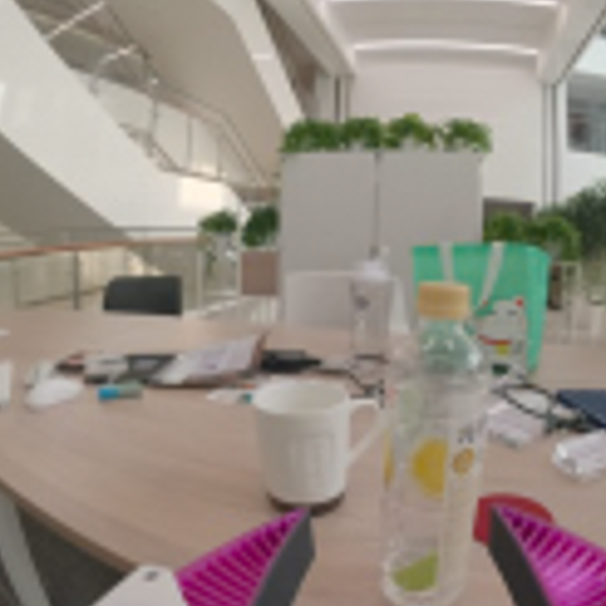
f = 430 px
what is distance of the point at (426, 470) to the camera around 21.3 centimetres
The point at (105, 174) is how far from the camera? around 431.6 centimetres
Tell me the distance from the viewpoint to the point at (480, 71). around 700.8 centimetres
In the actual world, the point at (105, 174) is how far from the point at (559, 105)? around 731.2 centimetres
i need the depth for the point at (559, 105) around 624.8 centimetres
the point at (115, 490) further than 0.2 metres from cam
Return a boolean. true
